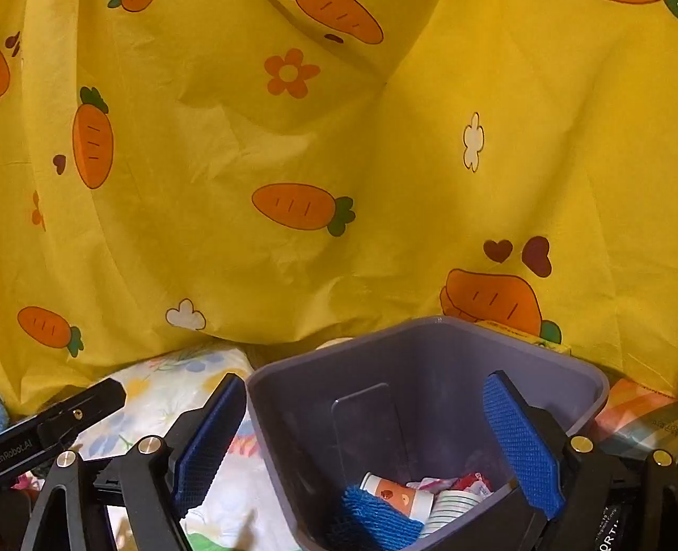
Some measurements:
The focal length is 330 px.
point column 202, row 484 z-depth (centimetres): 7.5
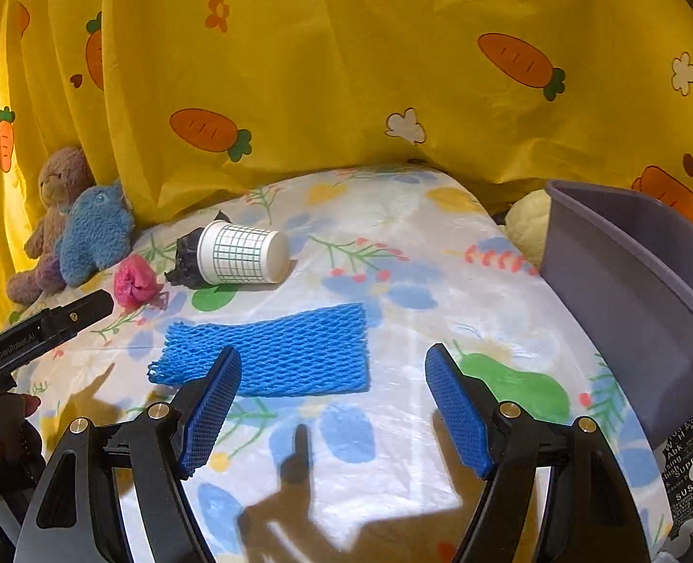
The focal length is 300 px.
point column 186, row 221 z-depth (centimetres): 47.6
